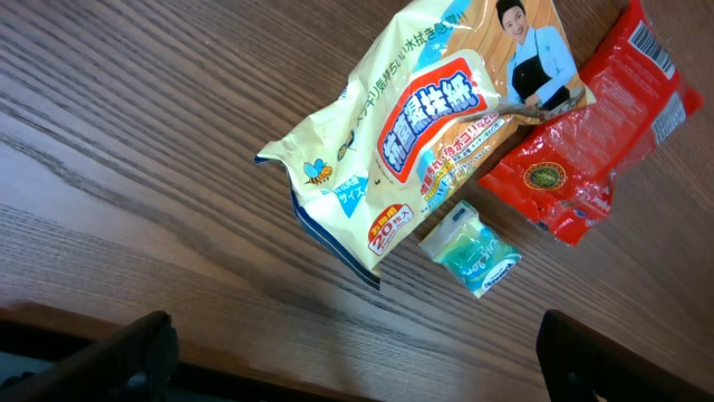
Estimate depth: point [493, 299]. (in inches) Roughly 13.7 inches
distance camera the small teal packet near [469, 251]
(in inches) Roughly 10.8 inches
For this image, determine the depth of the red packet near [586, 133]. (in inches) Roughly 10.1 inches
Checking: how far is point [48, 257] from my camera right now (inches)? Roughly 9.2 inches
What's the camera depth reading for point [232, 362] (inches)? Roughly 12.0 inches
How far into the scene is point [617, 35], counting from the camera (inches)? Roughly 9.8 inches
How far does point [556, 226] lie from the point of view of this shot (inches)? Roughly 11.7 inches
